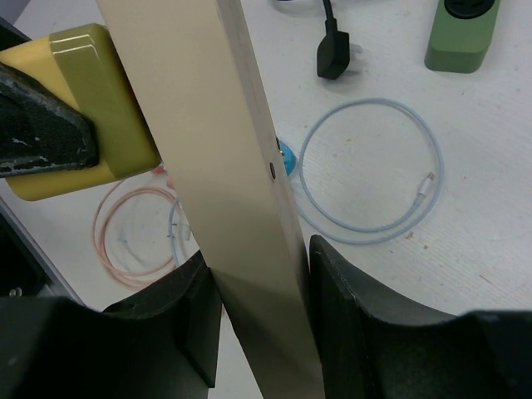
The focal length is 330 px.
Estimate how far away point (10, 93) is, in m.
0.078
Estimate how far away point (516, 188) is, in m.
0.255
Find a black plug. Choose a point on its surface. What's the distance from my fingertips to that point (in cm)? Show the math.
Where the fingertips would meet: pixel (269, 244), depth ≈ 14.9 cm
Black plug: pixel (333, 49), depth ≈ 28.3 cm
Ahead = object depth - fingertip depth = 28.3 - 14.9 = 13.4 cm
Right of the fingertips ≈ 5.5 cm
Down from the fingertips ≈ -15.3 cm
Distance = sqrt(ahead^2 + right^2 + down^2) = sqrt(13.4^2 + 5.5^2 + (-15.3)^2) = 21.1 cm
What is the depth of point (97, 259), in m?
0.365
